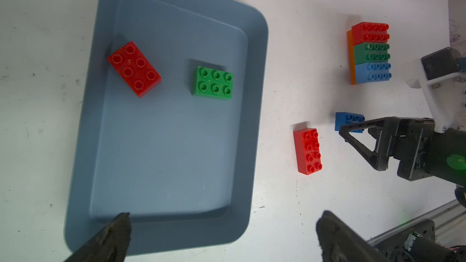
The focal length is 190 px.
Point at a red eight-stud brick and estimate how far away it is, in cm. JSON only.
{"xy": [370, 32], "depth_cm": 32.3}
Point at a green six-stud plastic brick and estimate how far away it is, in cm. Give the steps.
Position in the image: (213, 82)
Edge pixels: (193, 80), (232, 85)
Span in the image = √((232 - 193)² + (85 - 80)²) = 39 px
Actual span ≈ 5.1 cm
Depth = focal length · actual span / span in the image = 190 · 5.1 / 39 = 24.8 cm
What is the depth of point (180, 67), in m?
0.243
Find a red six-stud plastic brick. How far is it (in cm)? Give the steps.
Position in the image: (134, 68)
Edge pixels: (122, 78), (147, 59)
Span in the image = √((147 - 122)² + (78 - 59)²) = 31 px
Actual span ≈ 3.1 cm
Depth = focal length · actual span / span in the image = 190 · 3.1 / 31 = 19.0 cm
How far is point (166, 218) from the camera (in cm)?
23.4
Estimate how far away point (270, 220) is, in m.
0.291
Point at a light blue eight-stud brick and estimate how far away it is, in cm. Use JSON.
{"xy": [372, 72], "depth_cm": 32.6}
